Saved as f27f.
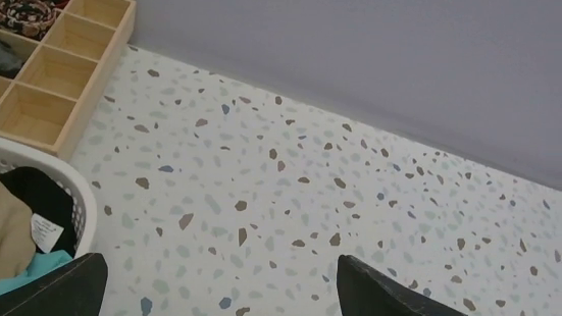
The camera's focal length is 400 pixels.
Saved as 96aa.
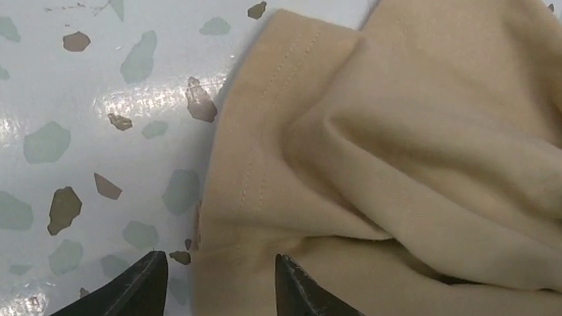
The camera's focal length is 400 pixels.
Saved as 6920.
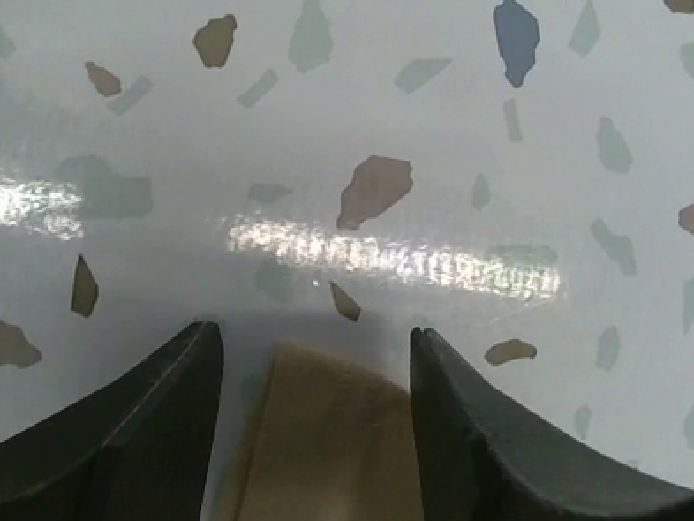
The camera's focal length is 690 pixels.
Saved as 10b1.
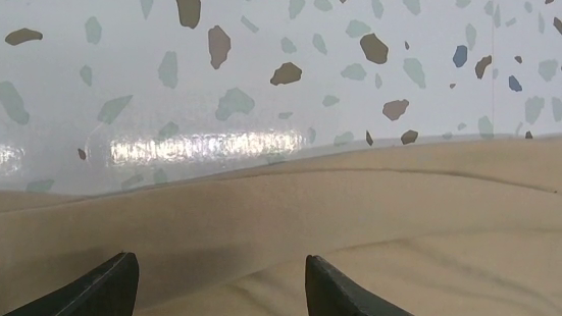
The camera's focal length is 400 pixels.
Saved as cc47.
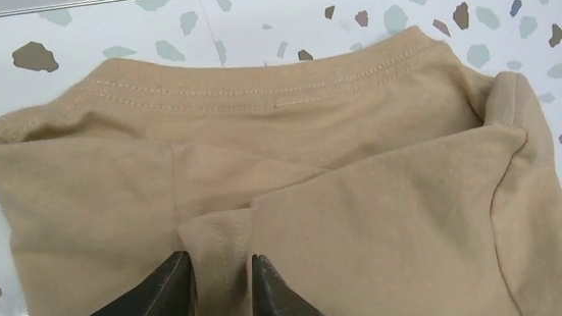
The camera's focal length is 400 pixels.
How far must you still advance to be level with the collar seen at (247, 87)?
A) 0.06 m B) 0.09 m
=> B)
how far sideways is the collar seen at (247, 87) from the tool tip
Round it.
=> right by 0.01 m
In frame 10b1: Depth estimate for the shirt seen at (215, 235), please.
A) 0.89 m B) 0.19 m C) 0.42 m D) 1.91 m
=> B)
